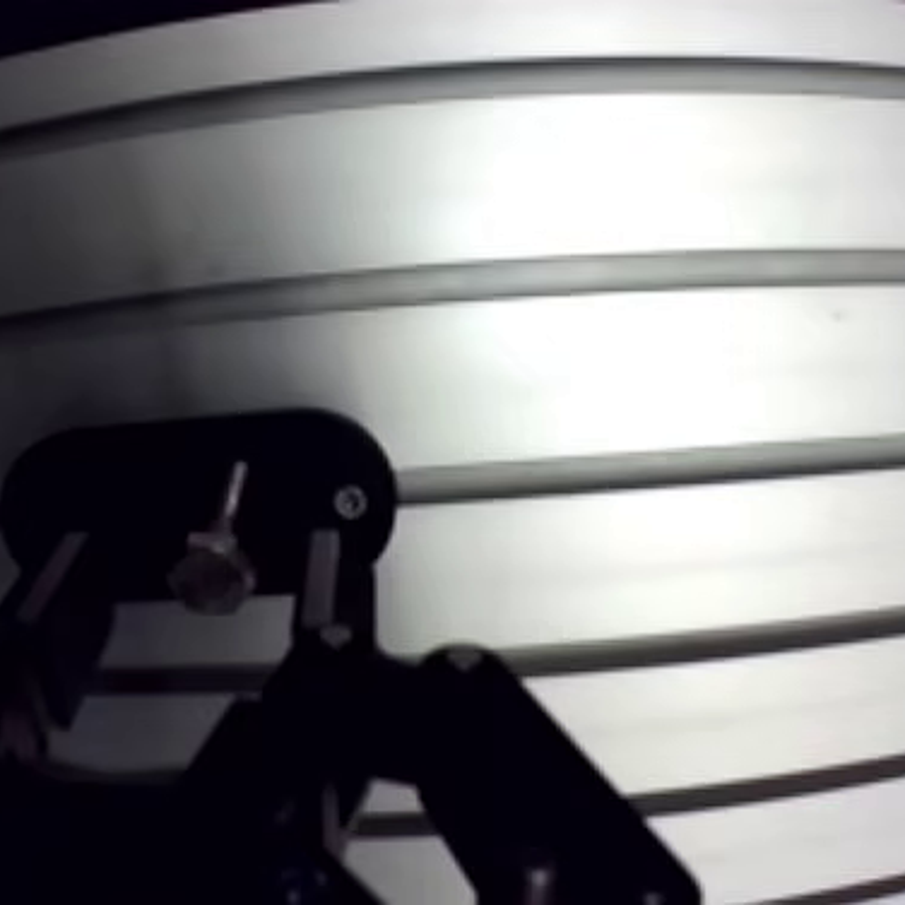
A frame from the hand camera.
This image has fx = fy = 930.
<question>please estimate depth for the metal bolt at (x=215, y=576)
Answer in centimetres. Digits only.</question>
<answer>18</answer>
